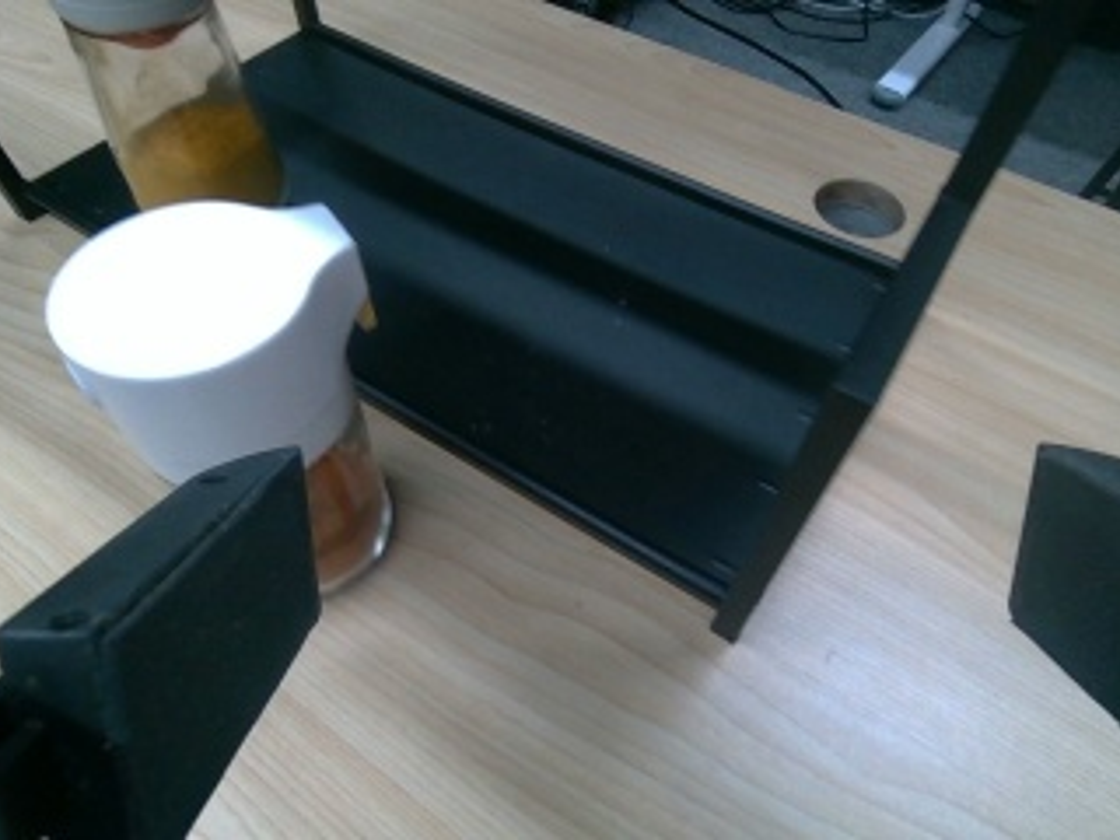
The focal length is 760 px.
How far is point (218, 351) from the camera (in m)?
0.17
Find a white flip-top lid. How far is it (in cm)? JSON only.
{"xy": [204, 299], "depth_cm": 17.5}
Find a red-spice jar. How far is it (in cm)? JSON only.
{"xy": [187, 138], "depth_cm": 30.3}
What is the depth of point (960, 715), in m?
0.26
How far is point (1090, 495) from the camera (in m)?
0.08
